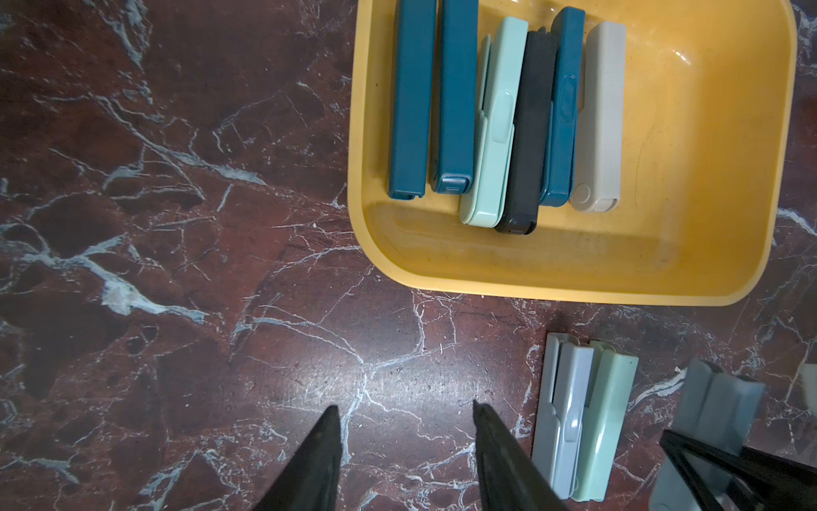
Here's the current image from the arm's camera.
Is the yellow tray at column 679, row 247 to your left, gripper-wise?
nope
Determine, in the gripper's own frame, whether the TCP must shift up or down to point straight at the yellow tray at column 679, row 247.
down
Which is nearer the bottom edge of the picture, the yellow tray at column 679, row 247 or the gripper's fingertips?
the gripper's fingertips
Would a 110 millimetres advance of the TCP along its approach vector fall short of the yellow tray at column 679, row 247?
yep
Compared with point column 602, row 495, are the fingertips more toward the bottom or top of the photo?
top
